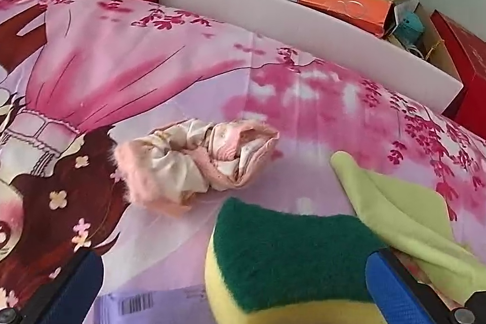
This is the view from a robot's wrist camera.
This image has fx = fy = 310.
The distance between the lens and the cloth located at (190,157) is 18.3 centimetres.
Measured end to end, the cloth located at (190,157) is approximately 9.3 centimetres.
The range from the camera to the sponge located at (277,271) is 12.5 centimetres.
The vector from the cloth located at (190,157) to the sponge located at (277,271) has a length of 8.8 centimetres.
